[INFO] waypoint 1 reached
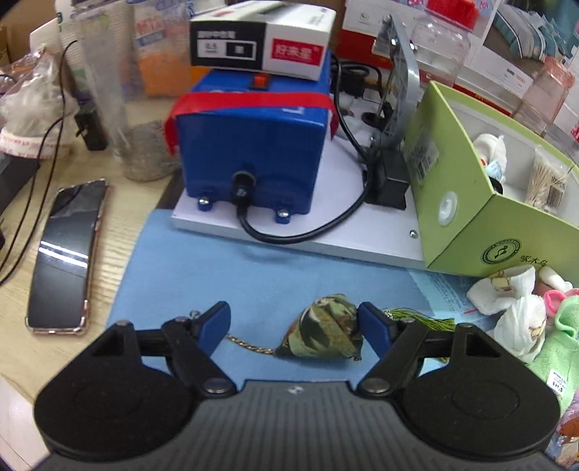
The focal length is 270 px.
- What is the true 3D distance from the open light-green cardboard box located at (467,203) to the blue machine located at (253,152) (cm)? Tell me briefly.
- Just about 13.8 centimetres.
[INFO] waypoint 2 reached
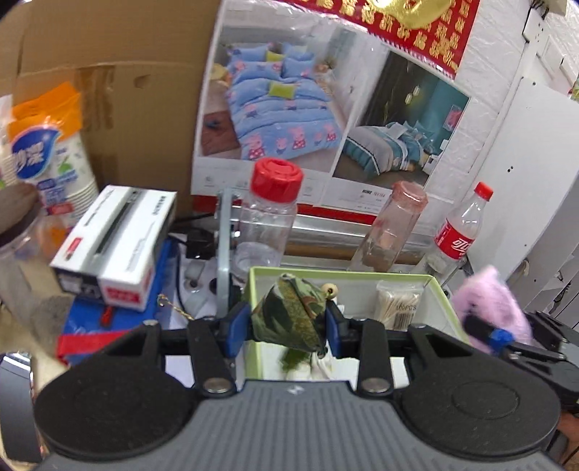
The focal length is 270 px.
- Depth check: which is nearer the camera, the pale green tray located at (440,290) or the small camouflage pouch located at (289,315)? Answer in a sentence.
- I'd say the small camouflage pouch.
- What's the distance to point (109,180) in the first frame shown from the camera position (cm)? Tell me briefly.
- Somewhere near 22.8 centimetres.
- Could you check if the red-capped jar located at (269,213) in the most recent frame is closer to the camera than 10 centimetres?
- No.
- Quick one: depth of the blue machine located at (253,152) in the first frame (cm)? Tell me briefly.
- Depth: 15.9 centimetres.
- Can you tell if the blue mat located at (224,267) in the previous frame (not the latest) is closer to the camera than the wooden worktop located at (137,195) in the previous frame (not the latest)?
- Yes.
